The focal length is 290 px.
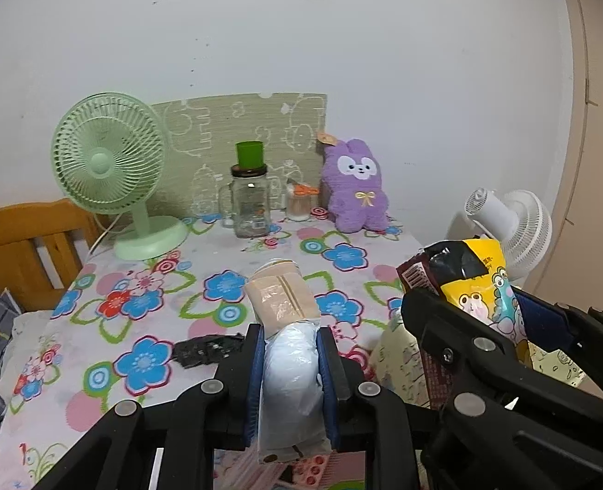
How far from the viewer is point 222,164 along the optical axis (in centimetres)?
62.4

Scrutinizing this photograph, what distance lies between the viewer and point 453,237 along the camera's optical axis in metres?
0.870

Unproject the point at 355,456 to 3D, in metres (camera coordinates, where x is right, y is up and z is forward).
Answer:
(0.054, -0.197, 0.211)

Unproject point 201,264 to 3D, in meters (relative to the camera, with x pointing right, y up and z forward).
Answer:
(-0.177, -0.033, 0.484)

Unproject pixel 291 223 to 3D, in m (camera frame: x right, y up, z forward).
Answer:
(-0.022, 0.047, 0.628)

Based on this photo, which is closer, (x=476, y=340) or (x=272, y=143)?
(x=476, y=340)

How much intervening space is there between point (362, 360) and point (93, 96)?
0.536 meters

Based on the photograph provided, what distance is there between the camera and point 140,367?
28.4cm

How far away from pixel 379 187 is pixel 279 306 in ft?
1.765

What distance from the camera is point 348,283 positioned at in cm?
44.6

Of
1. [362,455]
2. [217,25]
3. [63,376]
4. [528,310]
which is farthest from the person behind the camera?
[217,25]

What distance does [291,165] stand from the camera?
0.659m

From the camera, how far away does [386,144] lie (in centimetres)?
67.6

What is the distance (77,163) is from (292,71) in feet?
1.541

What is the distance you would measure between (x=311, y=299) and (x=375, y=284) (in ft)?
1.129

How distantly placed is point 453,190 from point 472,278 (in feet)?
2.670

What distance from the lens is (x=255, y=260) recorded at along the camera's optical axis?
0.497 m

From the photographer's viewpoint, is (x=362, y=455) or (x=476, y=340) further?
(x=362, y=455)

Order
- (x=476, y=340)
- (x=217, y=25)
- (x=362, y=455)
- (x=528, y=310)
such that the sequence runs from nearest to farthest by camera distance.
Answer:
1. (x=476, y=340)
2. (x=528, y=310)
3. (x=362, y=455)
4. (x=217, y=25)

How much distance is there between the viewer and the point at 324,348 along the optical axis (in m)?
0.101

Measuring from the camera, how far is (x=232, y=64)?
0.515m

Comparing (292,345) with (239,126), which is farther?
(239,126)

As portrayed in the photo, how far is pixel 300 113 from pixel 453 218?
0.582m
